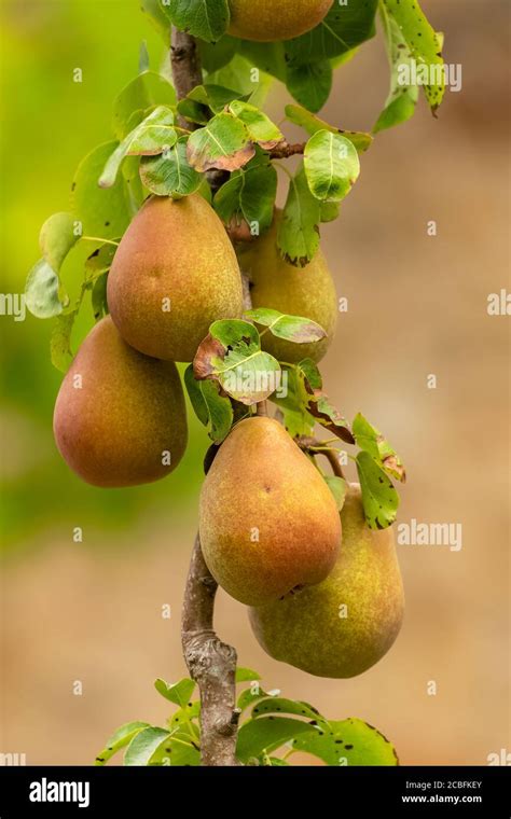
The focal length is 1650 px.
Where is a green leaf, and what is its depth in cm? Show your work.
Location: (347, 744)
Edges: (295, 738), (395, 750)
Span in the image = √((395 - 295)² + (750 - 738)²) = 101 px
Real span ≈ 4.8 cm
Depth = focal length · real span / span in the image = 1650 · 4.8 / 101 = 78.4 cm
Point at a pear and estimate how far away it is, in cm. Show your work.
Location: (340, 606)
Edges: (297, 666), (391, 530)
Span in the image = √((391 - 297)² + (666 - 530)²) = 165 px
Real span ≈ 7.6 cm
Depth = focal length · real span / span in the image = 1650 · 7.6 / 165 = 76.0 cm
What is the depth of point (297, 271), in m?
0.758
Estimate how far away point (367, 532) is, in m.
0.769
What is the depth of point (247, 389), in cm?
68.6
